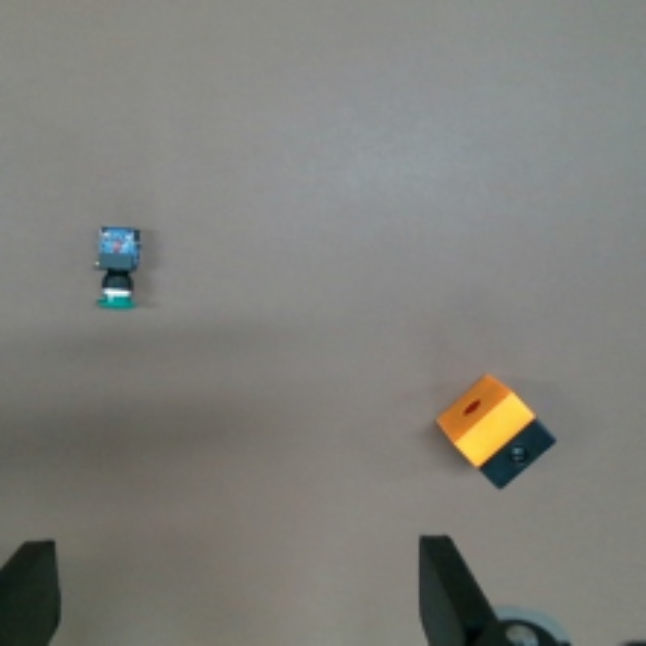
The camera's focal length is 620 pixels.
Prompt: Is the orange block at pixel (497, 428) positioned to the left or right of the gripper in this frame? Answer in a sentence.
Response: The side of the gripper that the orange block at pixel (497, 428) is on is the right.

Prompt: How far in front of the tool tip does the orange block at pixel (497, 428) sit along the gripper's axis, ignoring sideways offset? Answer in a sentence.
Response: The approach-axis offset between the TCP and the orange block at pixel (497, 428) is 38.8 cm.

